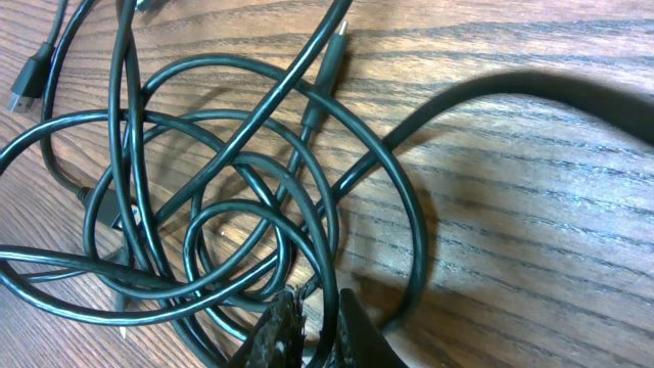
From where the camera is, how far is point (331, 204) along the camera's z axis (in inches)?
4.48

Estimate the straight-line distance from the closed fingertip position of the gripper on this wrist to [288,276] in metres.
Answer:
0.033

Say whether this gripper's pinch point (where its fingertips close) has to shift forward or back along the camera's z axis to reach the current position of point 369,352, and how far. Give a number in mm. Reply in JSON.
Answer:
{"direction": "back", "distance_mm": 35}

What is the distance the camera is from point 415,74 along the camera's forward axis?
115 mm

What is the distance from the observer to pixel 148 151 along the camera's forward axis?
0.168 m

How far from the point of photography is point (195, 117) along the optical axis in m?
0.139

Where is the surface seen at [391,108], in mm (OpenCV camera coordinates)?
(24, -26, 118)

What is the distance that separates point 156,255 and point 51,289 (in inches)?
4.37

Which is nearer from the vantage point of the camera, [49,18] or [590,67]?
[590,67]

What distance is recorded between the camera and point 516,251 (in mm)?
96

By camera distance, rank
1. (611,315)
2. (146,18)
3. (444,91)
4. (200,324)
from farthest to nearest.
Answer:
1. (146,18)
2. (200,324)
3. (444,91)
4. (611,315)

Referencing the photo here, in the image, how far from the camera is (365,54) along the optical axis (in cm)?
12.4

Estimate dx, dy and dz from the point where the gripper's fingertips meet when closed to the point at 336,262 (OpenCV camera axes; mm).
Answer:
(5, -6, 24)

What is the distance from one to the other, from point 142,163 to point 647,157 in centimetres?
16.0

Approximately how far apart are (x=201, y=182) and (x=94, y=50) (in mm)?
146

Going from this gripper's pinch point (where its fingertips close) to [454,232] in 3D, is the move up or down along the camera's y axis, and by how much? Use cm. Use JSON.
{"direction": "up", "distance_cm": 1.9}

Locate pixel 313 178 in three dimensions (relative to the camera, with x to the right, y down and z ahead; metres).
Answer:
(-0.004, -0.001, 0.127)

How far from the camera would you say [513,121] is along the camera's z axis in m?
0.101

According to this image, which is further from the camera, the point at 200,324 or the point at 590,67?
the point at 200,324

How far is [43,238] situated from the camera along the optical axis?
198 millimetres

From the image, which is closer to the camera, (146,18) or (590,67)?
(590,67)

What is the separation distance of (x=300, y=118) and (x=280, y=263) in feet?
0.186

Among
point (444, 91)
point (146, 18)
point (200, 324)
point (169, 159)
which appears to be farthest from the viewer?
point (146, 18)

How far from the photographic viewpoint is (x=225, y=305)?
0.416ft

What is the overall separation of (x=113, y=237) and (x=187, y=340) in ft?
0.245

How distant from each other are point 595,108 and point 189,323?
15.8cm

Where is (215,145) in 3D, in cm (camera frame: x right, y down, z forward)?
(-4.1, -1.4, 12.6)
